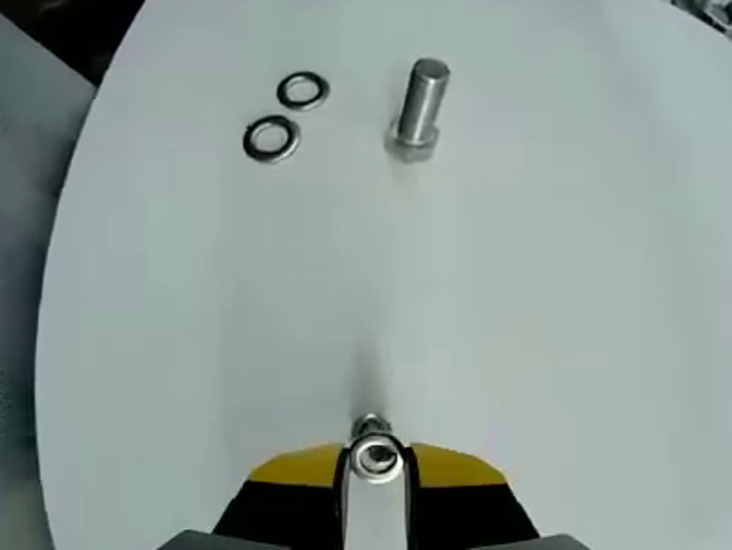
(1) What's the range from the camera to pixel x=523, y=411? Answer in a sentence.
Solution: The estimated depth of pixel x=523, y=411 from the camera is 7.5 inches.
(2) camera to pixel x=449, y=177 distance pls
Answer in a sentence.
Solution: From the look of it, pixel x=449, y=177 is 8.9 inches from the camera.
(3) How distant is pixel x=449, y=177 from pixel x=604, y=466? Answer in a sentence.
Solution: The direct distance between pixel x=604, y=466 and pixel x=449, y=177 works out to 8.0 inches.
